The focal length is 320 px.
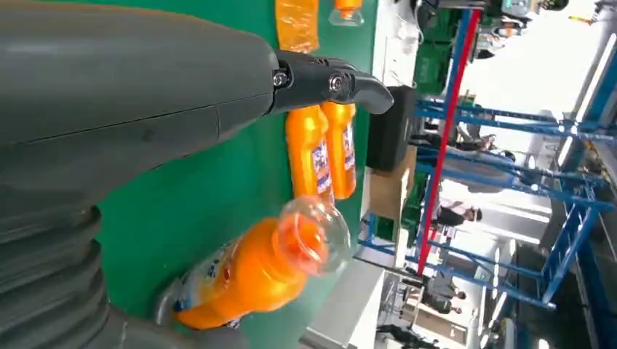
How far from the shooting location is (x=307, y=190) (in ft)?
1.936

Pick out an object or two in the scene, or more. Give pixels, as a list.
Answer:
- held bottle [254, 273]
